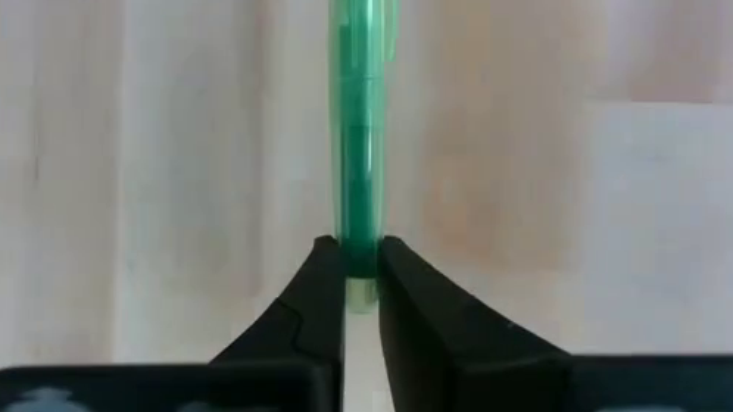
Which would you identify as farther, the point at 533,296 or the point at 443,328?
the point at 533,296

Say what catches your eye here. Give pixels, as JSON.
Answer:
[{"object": "green marker", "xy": [365, 84]}]

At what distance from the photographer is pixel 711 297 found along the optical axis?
14.0 centimetres

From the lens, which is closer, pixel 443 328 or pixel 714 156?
pixel 443 328

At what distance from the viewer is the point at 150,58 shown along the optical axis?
0.445 feet

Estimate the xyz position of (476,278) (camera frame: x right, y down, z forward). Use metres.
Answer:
(0.030, 0.020, 0.140)

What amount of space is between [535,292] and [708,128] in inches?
2.53

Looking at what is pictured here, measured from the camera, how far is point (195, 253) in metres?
0.139

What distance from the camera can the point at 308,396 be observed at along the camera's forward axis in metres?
0.036

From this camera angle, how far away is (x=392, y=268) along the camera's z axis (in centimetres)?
9.3

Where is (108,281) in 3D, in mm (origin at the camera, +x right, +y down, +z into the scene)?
(-78, 23, 140)

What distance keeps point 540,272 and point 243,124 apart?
0.094m

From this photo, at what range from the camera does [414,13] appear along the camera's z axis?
135 mm

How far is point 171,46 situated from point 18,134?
0.182 ft

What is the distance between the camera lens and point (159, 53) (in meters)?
0.136

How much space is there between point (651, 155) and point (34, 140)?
0.179 metres

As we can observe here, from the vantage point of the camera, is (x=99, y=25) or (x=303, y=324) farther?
(x=99, y=25)

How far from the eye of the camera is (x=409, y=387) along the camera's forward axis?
0.085 metres
